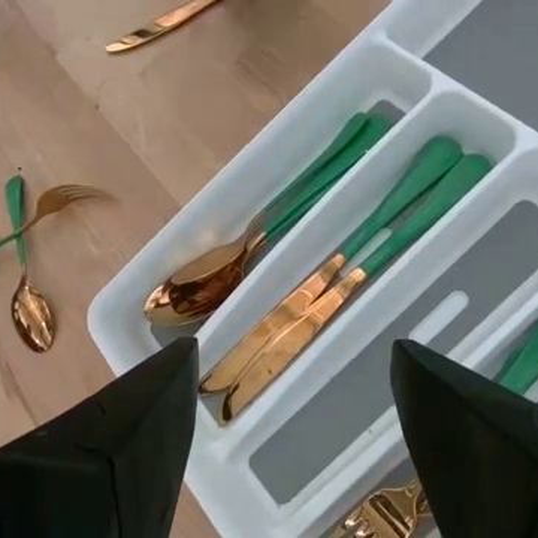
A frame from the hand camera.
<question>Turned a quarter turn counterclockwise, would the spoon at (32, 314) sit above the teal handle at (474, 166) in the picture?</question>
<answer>no</answer>
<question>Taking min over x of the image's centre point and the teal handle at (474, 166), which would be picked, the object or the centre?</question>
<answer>the centre</answer>
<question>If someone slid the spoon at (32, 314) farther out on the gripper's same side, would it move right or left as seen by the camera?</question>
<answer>left</answer>
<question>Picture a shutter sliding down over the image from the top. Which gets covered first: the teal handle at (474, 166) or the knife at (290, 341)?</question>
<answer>the teal handle</answer>
